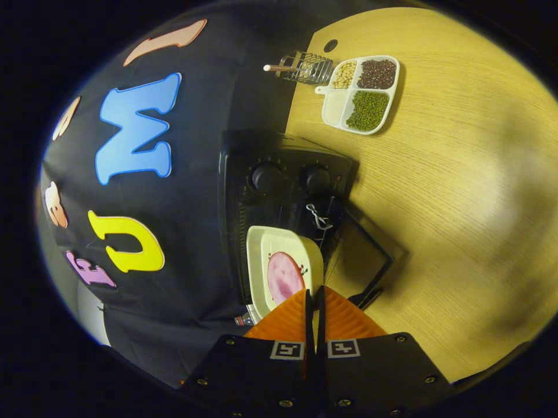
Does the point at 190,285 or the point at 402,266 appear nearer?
the point at 402,266

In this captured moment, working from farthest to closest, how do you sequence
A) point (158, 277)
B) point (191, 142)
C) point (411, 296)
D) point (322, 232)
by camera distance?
point (158, 277), point (191, 142), point (322, 232), point (411, 296)

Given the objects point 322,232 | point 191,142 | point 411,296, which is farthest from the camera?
point 191,142

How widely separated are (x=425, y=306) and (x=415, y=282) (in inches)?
1.69

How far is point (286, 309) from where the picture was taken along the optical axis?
10.4cm

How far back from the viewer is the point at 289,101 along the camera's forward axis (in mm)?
445

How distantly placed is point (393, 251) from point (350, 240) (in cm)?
8.3

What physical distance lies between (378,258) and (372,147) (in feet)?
0.58

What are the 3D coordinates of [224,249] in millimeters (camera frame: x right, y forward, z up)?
(-82, 260, -67)

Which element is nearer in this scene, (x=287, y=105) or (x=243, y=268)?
(x=243, y=268)

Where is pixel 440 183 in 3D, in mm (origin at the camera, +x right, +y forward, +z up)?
(163, 136, 32)

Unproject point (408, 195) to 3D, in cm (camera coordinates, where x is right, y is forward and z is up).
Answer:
(15.0, 17.9, 1.9)

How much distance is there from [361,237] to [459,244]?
151 mm

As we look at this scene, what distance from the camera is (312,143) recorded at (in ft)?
1.01

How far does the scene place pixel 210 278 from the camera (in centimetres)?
71.2

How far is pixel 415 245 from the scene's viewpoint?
17.2cm

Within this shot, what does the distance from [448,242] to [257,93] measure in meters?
0.54

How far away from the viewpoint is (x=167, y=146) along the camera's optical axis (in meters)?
0.42

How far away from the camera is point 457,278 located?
0.11 meters

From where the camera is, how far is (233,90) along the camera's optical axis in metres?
0.39

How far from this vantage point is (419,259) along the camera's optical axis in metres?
0.17

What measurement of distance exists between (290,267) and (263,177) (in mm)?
108
